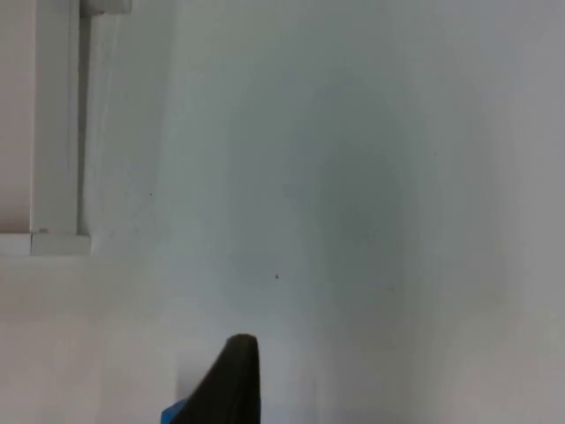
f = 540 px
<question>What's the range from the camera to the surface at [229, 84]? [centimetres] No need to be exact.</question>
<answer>38 centimetres.</answer>
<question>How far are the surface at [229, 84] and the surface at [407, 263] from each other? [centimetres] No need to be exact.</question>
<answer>17 centimetres.</answer>
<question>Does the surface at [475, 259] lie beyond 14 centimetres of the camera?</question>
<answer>Yes.</answer>
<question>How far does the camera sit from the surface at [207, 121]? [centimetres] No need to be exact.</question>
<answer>37 centimetres.</answer>
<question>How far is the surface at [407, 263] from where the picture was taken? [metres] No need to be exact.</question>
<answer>0.35 metres.</answer>
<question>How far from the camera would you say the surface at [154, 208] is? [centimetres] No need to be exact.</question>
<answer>36 centimetres.</answer>
